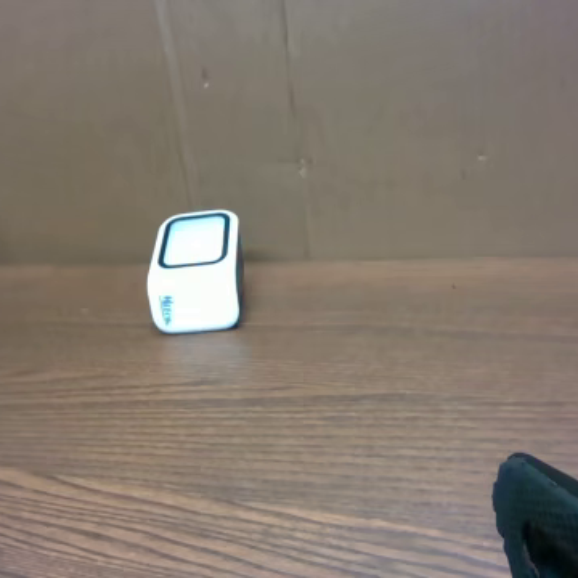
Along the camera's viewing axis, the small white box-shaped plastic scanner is 0.528m out.
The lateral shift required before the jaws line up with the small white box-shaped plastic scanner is 0.054m to the left.
